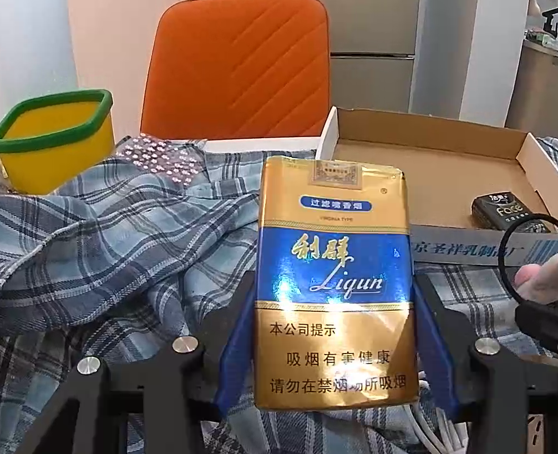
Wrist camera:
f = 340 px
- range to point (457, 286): 22 cm.
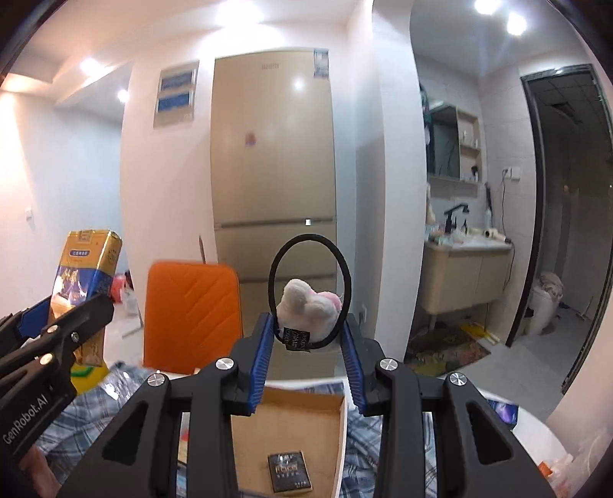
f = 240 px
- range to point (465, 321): 174 cm.
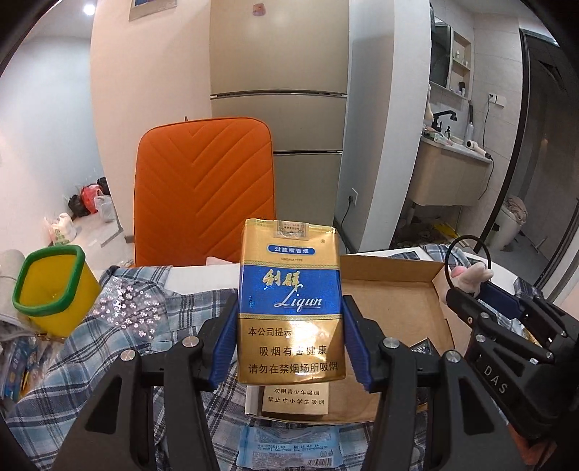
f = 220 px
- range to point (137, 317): 21 cm.
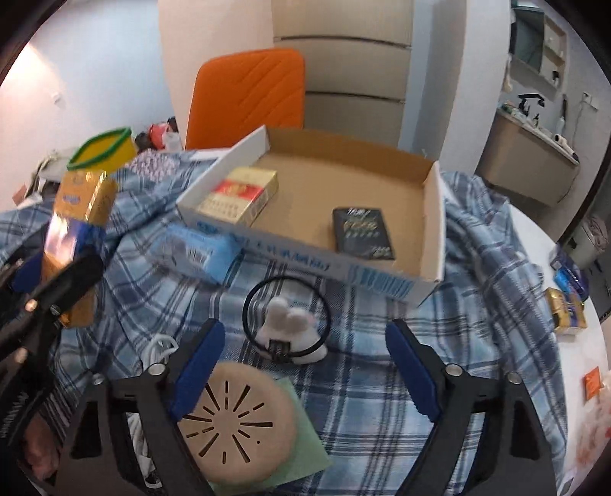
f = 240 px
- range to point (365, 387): 14 cm.
